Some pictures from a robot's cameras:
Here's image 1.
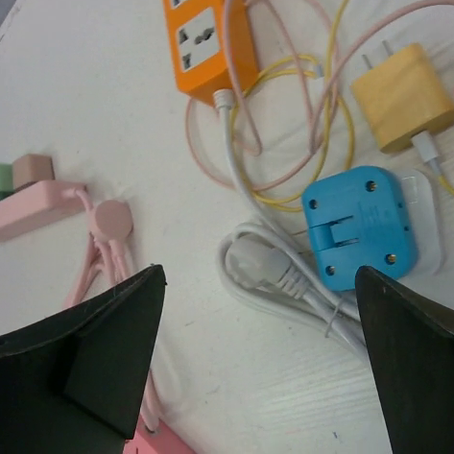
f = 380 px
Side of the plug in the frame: right.
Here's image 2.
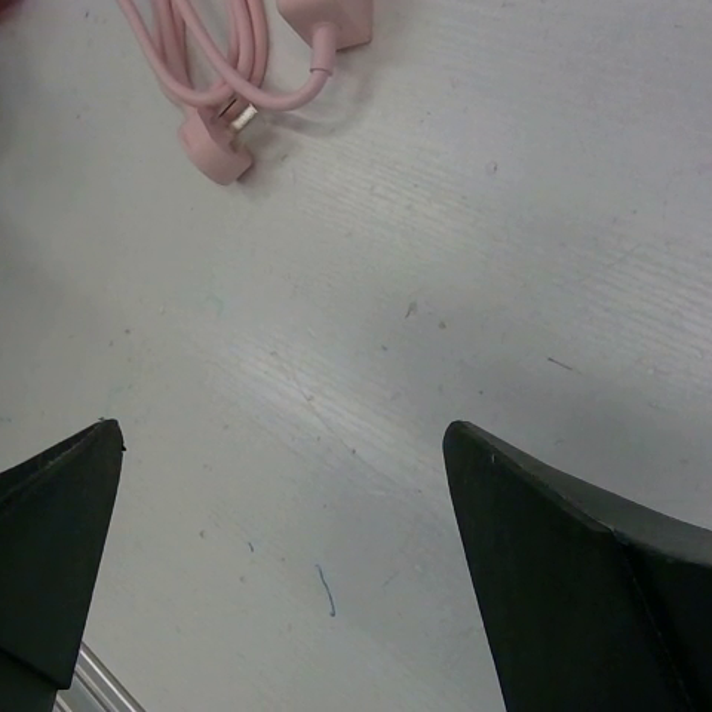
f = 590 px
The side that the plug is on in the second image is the left.
